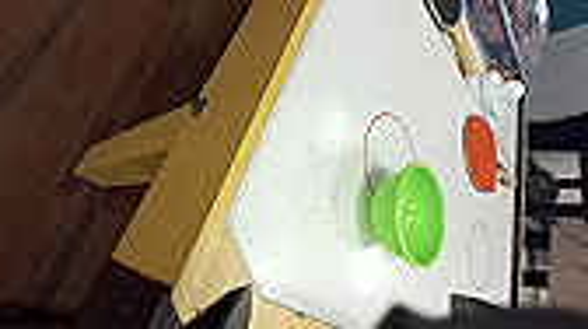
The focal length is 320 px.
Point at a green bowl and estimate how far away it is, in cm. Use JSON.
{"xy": [411, 211], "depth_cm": 37.8}
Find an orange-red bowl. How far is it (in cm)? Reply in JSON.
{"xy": [477, 152], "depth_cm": 60.5}
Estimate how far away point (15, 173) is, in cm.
76.0
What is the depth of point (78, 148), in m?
0.85
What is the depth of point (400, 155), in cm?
42.2
